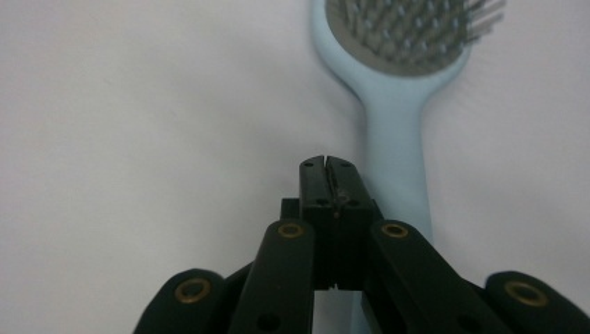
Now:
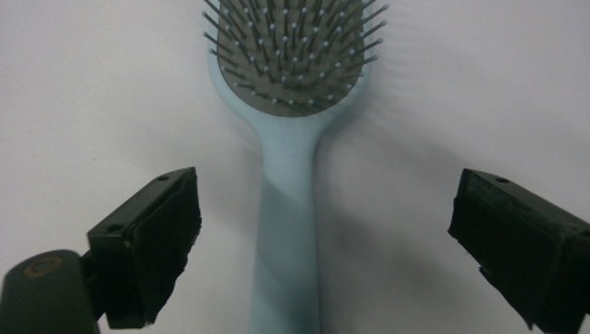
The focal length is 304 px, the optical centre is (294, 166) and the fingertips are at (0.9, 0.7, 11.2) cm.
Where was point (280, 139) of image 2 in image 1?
[390, 97]
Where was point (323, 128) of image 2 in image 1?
[430, 92]
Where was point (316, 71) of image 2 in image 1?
[428, 35]
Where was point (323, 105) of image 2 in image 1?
[432, 68]
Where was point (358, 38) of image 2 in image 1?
[463, 11]
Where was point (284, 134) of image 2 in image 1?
[394, 92]
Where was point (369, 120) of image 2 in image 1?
[459, 100]
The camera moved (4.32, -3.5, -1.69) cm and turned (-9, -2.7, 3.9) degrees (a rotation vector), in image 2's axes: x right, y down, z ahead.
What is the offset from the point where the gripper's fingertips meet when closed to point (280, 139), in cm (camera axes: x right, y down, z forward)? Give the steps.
In image 1: (390, 97)
Lens distortion: small
Corrected for the turn = (390, 97) rotated by (9, 2.7, -3.9) degrees = (405, 35)
Disparity in x = 405 - 280 = 125 px
Pixels from centre = 405 - 294 = 111 px
Depth = (focal length × move right - pixels from centre × move ahead) / disparity = (304 × 4.32 - 111 × (-1.69)) / 125 = (1313.28 - (-187.59)) / 125 = 1500.87 / 125 = 12.0 cm
Right of the camera = (x - centre x) × depth / focal length = (280 - 294) × 12.0 / 304 = -0.6 cm
Down from the camera = (y - centre y) × depth / focal length = (139 - 166) × 12.0 / 304 = -1.1 cm
Offset = (right, down, depth) - fingertips = (-0.6, -1.1, 12.0) - (0.9, 0.7, 11.2) = (-1.5, -1.8, 0.8) cm
If I closed now, would that point be between the fingertips? maybe
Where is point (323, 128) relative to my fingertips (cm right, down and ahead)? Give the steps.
In image 1: (430, 92)
Lens distortion: small
Corrected for the turn = (430, 92) rotated by (9, 2.7, -3.9) degrees = (448, 26)
Disparity in x = 448 - 323 = 125 px
Pixels from centre = 448 - 294 = 154 px
Depth = (focal length × move right - pixels from centre × move ahead) / disparity = (304 × 4.32 - 154 × (-1.69)) / 125 = (1313.28 - (-260.26)) / 125 = 1573.54 / 125 = 12.6 cm
Right of the camera = (x - centre x) × depth / focal length = (323 - 294) × 12.6 / 304 = 1.2 cm
Down from the camera = (y - centre y) × depth / focal length = (128 - 166) × 12.6 / 304 = -1.6 cm
Offset = (right, down, depth) - fingertips = (1.2, -1.6, 12.6) - (0.9, 0.7, 11.2) = (0.3, -2.3, 1.4) cm
If I closed now, would that point be between the fingertips? no
